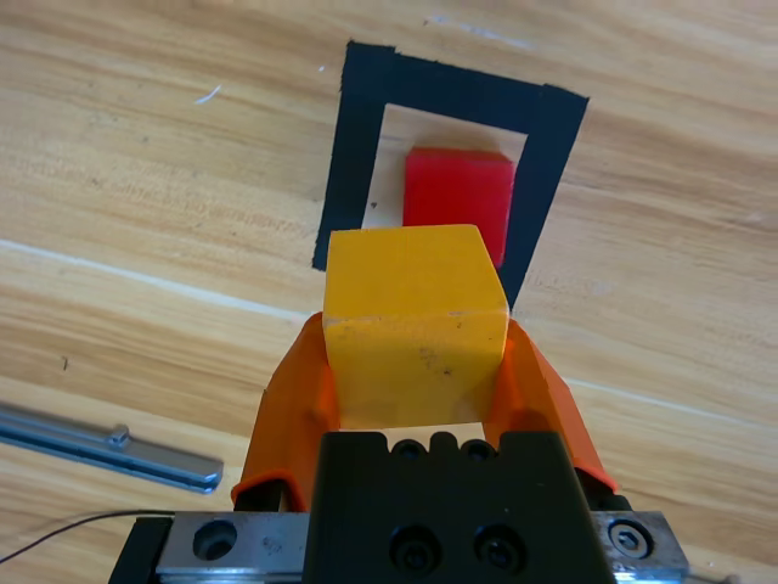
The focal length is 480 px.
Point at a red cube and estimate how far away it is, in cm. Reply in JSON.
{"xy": [458, 198], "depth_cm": 17.7}
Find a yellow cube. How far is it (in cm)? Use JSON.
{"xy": [413, 319], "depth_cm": 11.2}
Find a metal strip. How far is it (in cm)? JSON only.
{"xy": [111, 444], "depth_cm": 28.9}
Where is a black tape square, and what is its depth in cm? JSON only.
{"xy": [361, 146], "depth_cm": 21.3}
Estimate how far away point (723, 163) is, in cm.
20.0
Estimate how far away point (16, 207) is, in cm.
24.3
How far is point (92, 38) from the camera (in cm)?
20.7
